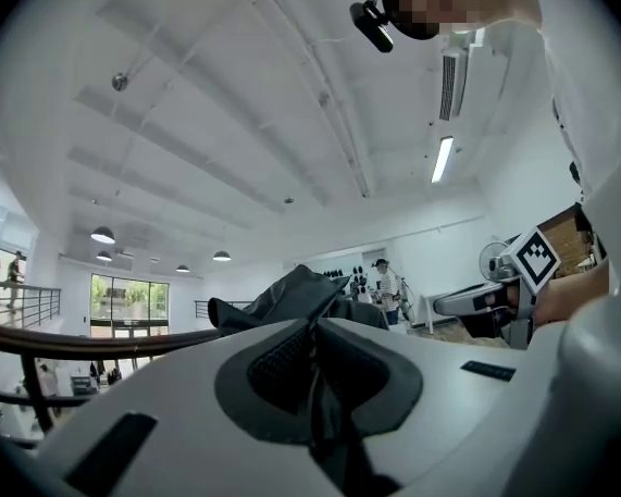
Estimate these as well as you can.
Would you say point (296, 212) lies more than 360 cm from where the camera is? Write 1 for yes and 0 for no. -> 1
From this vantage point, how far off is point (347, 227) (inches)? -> ~171.6 in
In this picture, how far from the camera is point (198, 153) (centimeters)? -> ~250.5 cm
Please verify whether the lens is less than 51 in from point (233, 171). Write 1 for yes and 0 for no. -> 0
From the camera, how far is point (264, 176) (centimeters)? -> ~348.0 cm
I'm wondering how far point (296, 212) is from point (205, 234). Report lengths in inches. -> ~127.7 in
